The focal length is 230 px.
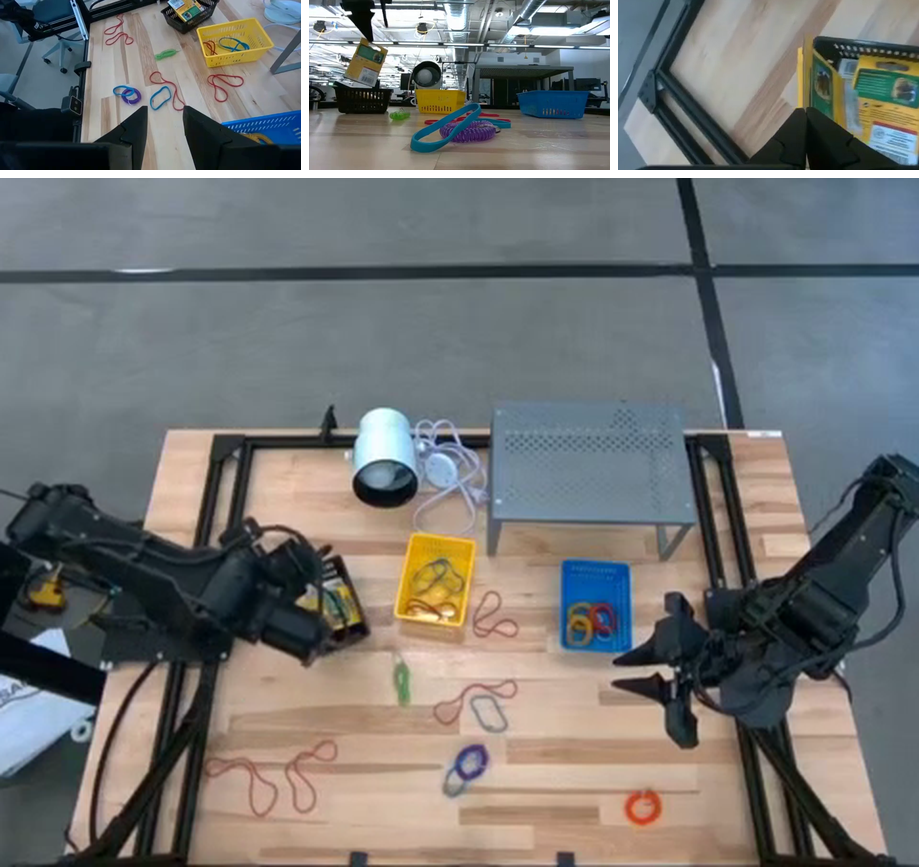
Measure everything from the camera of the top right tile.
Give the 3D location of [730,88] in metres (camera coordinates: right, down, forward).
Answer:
(-0.060, 0.005, 0.378)

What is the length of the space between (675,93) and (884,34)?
0.348 m

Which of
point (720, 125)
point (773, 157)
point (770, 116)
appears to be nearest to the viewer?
point (773, 157)

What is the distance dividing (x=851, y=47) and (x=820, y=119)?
0.170 m

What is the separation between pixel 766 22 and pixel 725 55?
3.57 inches

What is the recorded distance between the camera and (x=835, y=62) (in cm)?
26.6

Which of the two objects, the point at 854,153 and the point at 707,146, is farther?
the point at 707,146

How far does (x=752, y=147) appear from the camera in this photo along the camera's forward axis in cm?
35.0

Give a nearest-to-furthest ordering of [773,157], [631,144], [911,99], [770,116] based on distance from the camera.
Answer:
[773,157]
[911,99]
[770,116]
[631,144]

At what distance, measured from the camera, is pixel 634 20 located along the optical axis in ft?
7.008

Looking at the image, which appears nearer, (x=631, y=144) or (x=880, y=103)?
(x=880, y=103)

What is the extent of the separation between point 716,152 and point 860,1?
0.303m

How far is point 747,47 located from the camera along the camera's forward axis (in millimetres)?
366

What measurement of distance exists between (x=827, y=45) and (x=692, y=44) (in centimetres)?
27.7

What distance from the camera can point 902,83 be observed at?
0.217m

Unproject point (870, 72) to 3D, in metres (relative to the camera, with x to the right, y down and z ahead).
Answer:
(0.107, -0.013, 0.233)

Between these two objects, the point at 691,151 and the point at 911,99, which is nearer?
the point at 911,99

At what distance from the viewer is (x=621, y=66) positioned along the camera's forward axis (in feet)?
7.238

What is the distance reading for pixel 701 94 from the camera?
412 mm

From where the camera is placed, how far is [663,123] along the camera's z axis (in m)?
0.425

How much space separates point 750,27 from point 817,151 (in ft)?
1.013

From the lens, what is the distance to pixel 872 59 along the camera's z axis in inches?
9.32

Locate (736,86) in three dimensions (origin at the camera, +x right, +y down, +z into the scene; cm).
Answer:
(-5.0, 0.2, 37.3)
